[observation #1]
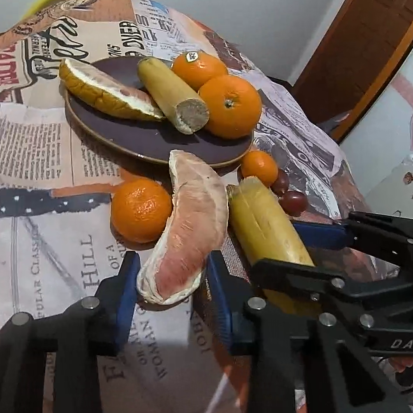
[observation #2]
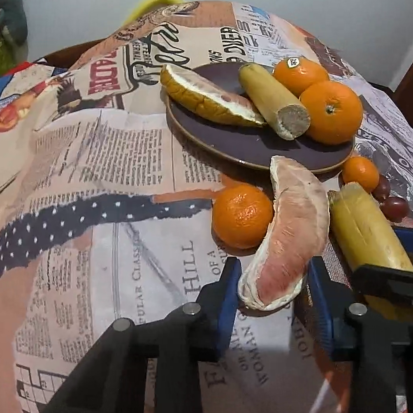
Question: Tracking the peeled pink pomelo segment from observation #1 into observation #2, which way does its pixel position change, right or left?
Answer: right

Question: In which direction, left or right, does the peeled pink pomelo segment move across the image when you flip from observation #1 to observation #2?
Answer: right

